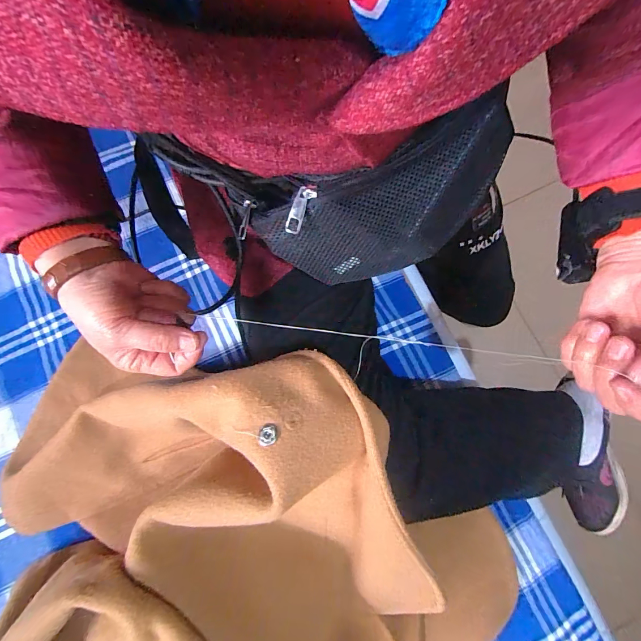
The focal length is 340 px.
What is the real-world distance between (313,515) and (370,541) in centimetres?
5.6

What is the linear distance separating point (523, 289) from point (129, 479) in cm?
65.5

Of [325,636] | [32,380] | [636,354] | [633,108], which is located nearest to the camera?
[636,354]

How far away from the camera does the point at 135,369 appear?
279 mm

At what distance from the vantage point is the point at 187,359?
280 millimetres

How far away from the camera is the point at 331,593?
31.7cm

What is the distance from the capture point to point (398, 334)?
0.47m

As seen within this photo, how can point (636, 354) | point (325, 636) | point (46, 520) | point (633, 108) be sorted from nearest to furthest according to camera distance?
point (636, 354) < point (633, 108) < point (325, 636) < point (46, 520)

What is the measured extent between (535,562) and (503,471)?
0.358 feet

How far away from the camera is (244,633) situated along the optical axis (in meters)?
0.30

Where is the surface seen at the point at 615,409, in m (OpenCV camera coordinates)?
(0.193, 0.058, 0.221)

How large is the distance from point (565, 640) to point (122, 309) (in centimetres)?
60.7

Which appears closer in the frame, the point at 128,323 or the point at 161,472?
the point at 128,323

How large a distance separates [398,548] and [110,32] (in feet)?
0.97

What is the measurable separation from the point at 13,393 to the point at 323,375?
452mm

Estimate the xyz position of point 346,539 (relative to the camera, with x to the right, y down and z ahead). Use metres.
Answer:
(0.022, 0.186, 0.288)

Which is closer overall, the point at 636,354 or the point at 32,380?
the point at 636,354

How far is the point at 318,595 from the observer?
0.32m

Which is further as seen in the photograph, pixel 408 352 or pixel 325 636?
pixel 408 352

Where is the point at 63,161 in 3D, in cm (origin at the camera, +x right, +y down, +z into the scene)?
(-20.0, -12.4, 26.4)

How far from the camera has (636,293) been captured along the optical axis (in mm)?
228

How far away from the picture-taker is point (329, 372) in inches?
9.84

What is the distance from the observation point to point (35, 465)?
377 millimetres
